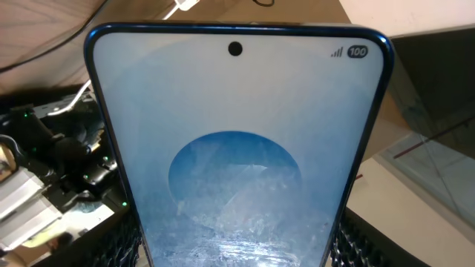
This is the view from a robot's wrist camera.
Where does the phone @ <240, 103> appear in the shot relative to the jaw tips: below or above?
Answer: Above.
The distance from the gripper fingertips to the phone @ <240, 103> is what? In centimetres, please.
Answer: 5.2 cm.
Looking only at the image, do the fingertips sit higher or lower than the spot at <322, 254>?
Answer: Higher.
